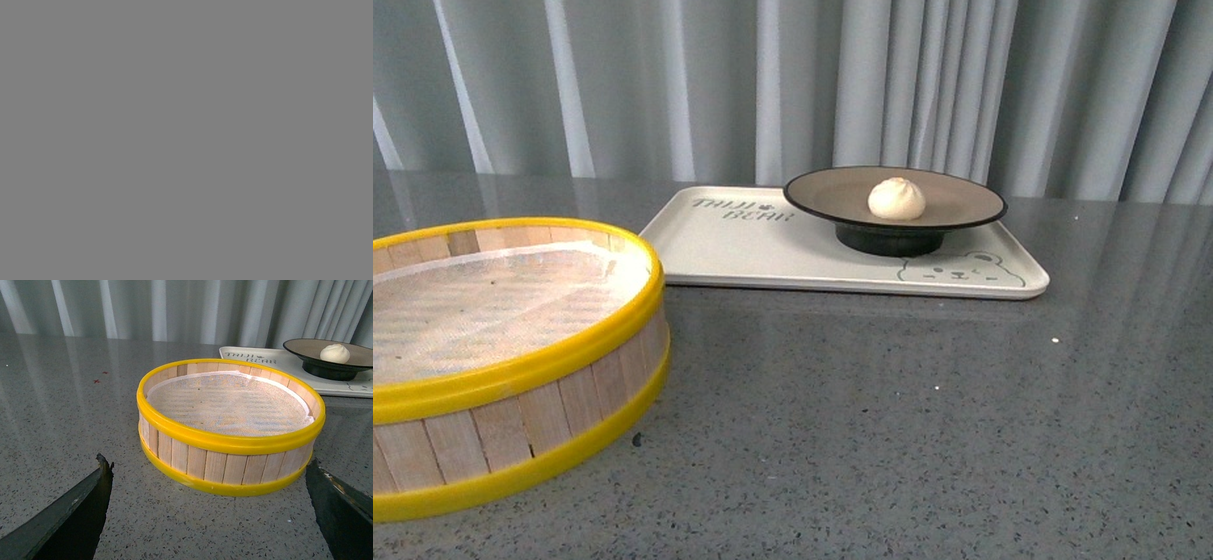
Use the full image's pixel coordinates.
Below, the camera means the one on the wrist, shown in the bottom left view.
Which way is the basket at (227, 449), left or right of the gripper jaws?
Right
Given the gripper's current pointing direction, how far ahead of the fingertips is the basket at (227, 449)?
Approx. 8.1 cm
